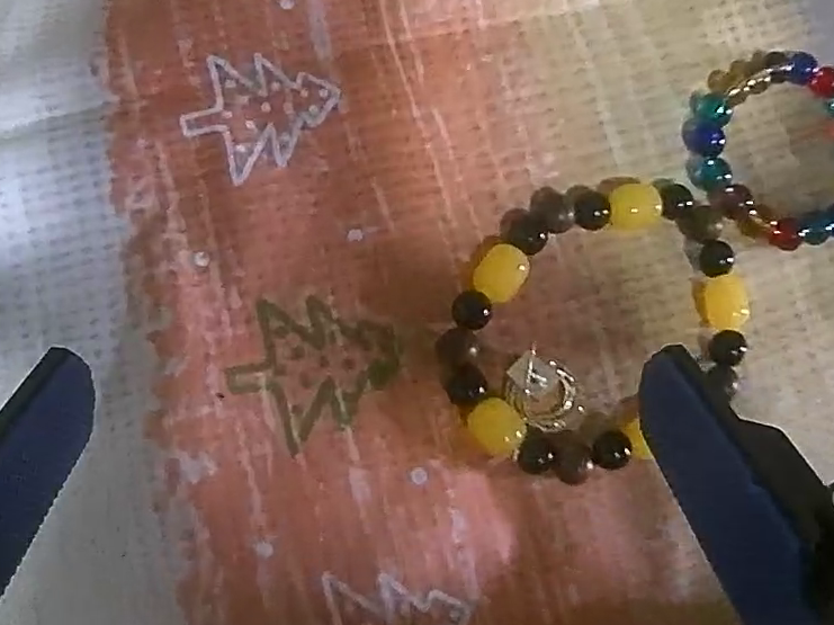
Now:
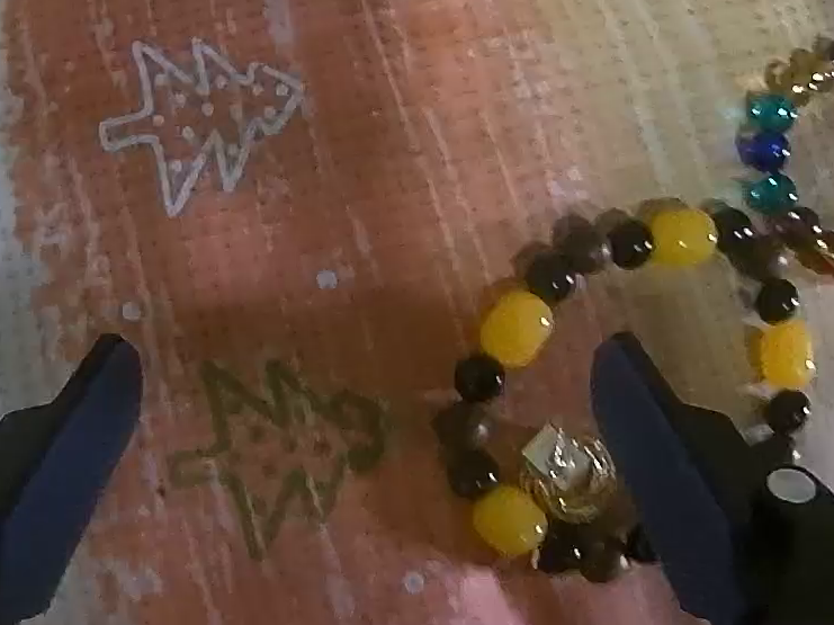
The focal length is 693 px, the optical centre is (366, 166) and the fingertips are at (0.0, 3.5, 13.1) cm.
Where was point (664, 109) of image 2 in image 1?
[622, 108]
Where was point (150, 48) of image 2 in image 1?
[221, 60]
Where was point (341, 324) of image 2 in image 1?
[365, 269]
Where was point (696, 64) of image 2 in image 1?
[649, 73]
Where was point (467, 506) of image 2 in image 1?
[461, 412]
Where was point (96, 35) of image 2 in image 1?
[179, 48]
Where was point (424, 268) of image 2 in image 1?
[429, 226]
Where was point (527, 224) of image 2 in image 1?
[510, 195]
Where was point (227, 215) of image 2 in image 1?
[280, 185]
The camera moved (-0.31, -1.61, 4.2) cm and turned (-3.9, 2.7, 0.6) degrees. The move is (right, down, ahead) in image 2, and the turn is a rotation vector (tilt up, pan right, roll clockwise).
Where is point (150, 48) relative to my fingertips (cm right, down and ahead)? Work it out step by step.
Match in image 1: (221, 60)
Lens distortion: too large to triangulate
Depth ≈ 13.9 cm
Right of the camera ≈ -4.5 cm
Down from the camera ≈ -2.5 cm
Offset = (right, down, depth) - fingertips = (-4.5, -2.5, 13.9) - (0.0, 3.5, 13.1) = (-4.5, -6.0, 0.8) cm
If I closed now, would that point be between the fingertips? no
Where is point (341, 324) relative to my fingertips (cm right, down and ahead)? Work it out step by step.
Match in image 1: (365, 269)
Lens distortion: small
Corrected for the turn = (365, 269) rotated by (3.9, -2.7, -0.6) degrees = (333, 221)
Shift in y = 221 - 324 = -103 px
Pixels from centre = 221 - 166 = 55 px
Depth = (focal length × move down - pixels from centre × move ahead) / shift = (693 × (-1.61) - 55 × 4.2) / (-103) = (-1115.73 - 231) / (-103) = -1346.73 / (-103) = 13.1 cm
Right of the camera = (x - centre x) × depth / focal length = (341 - 366) × 13.1 / 693 = -0.5 cm
Down from the camera = (y - centre y) × depth / focal length = (324 - 166) × 13.1 / 693 = 3.0 cm
Offset = (right, down, depth) - fingertips = (-0.5, 3.0, 13.1) - (0.0, 3.5, 13.1) = (-0.5, -0.5, 0.0) cm
If I closed now, would that point be between the fingertips? yes
